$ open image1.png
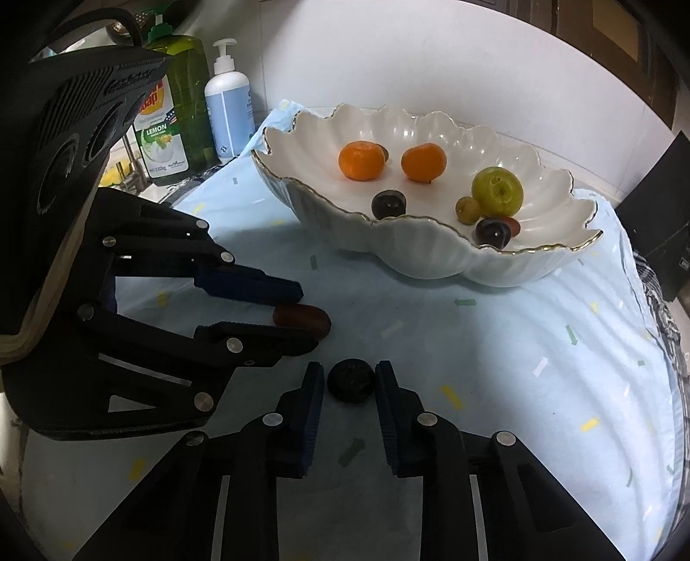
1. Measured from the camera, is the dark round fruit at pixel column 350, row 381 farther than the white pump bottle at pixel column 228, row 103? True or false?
False.
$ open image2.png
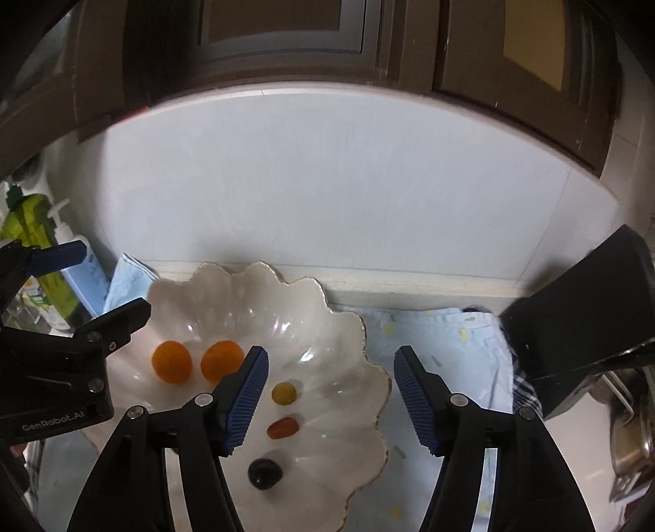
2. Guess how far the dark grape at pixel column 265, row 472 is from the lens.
About 15.2 centimetres.
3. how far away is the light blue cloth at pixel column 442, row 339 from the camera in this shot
About 27.1 centimetres.
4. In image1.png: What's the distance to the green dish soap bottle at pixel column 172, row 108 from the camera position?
About 20.8 centimetres.
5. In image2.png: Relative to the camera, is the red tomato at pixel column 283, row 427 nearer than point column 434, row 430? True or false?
False.
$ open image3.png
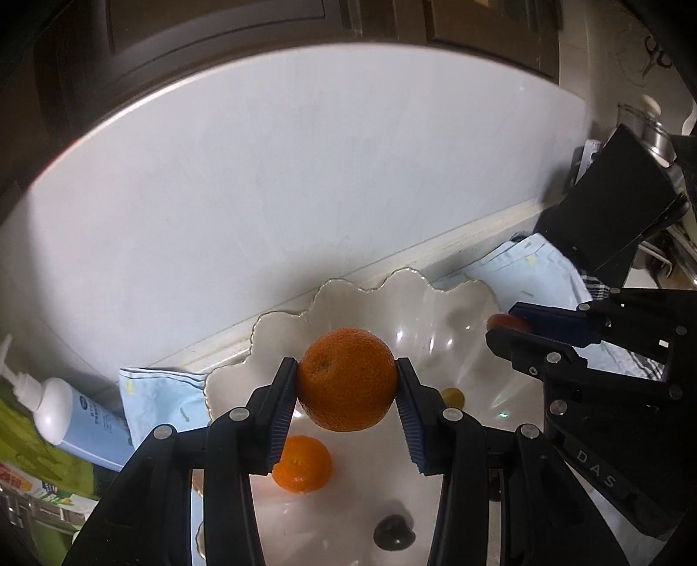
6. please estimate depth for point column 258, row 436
About 7.0 centimetres.
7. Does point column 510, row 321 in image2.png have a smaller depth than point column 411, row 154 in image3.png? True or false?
False.
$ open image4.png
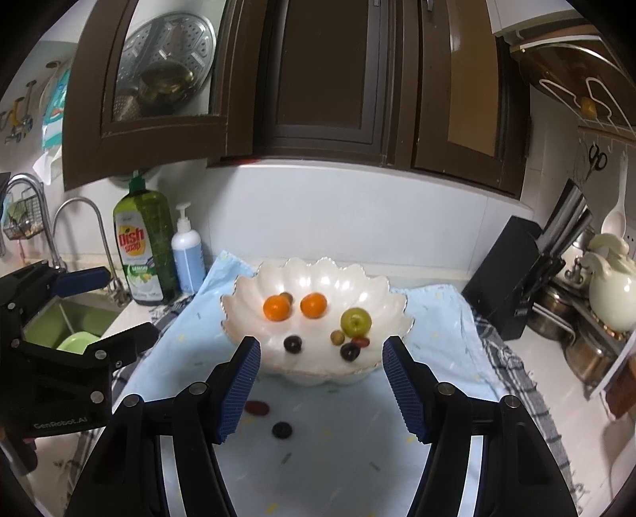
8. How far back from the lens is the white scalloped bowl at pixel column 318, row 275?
About 47.6 centimetres.
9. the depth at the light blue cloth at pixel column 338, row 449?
About 22.0 centimetres.
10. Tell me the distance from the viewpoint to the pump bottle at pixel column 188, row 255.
About 40.4 centimetres.
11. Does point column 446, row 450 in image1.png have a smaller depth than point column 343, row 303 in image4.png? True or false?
True.
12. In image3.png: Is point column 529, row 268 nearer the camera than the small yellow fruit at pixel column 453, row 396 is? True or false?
False.
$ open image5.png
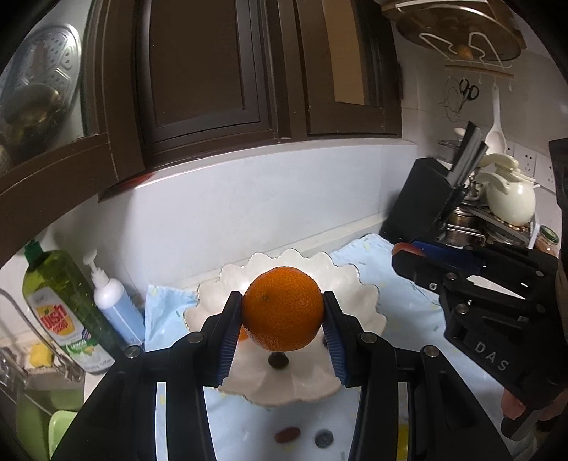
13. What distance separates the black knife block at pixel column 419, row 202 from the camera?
About 39.4 centimetres.
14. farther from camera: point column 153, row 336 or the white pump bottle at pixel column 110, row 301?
Point column 153, row 336.
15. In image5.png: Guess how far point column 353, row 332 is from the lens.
About 8.2 centimetres.
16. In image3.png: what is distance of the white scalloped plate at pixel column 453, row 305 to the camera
About 20.9 centimetres.
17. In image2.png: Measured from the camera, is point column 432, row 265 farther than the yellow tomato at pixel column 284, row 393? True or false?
True.
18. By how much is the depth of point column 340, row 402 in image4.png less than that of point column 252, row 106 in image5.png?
14.8 centimetres.
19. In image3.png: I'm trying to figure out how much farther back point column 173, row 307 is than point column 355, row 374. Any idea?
About 7.3 centimetres.
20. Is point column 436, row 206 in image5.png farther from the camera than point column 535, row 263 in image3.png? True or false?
True.
